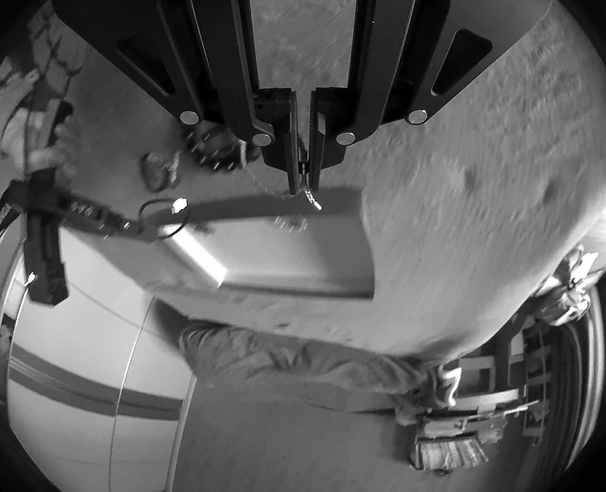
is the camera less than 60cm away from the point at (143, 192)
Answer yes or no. Yes.
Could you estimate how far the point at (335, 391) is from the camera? In camera coordinates, the point at (335, 391) has a depth of 103.0cm.
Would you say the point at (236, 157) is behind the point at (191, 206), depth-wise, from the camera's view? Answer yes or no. No.
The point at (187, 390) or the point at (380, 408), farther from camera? Of the point at (187, 390) and the point at (380, 408), the more remote from the camera is the point at (187, 390).
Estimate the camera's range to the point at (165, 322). From the viewpoint of this photo, the point at (165, 322) is 153.2cm away.
